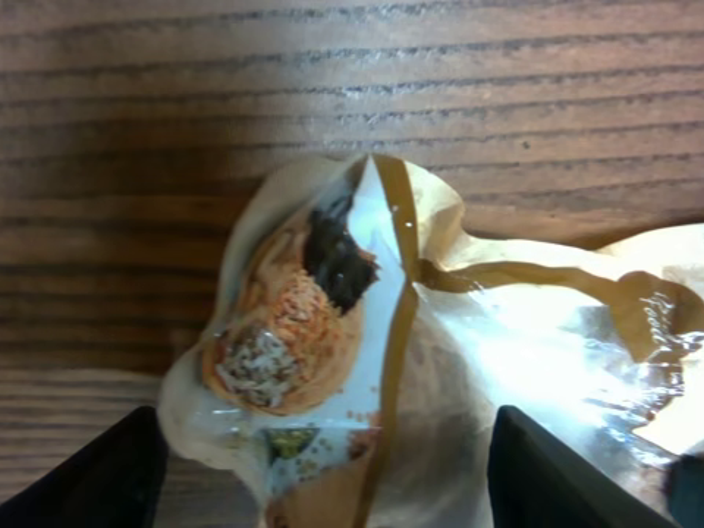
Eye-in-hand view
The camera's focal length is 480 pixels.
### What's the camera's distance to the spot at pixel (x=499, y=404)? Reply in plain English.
The spot at pixel (x=499, y=404) has a depth from the camera of 112 mm.

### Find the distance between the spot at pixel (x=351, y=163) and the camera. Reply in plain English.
Along the camera's viewing axis, the spot at pixel (x=351, y=163) is 102 mm out.

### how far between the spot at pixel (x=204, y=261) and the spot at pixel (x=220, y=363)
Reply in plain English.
The spot at pixel (x=204, y=261) and the spot at pixel (x=220, y=363) are 35 mm apart.

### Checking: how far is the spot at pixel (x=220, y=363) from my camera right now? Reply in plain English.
The camera is separated from the spot at pixel (x=220, y=363) by 75 mm.

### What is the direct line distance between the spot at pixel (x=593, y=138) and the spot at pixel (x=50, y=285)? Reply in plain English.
The spot at pixel (x=593, y=138) and the spot at pixel (x=50, y=285) sit about 127 mm from each other.

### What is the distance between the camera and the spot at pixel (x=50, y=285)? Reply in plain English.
In this image, the depth of the spot at pixel (x=50, y=285) is roughly 97 mm.

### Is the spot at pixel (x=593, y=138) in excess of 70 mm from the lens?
yes

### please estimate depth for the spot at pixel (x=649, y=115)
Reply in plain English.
The spot at pixel (x=649, y=115) lies at roughly 117 mm from the camera.

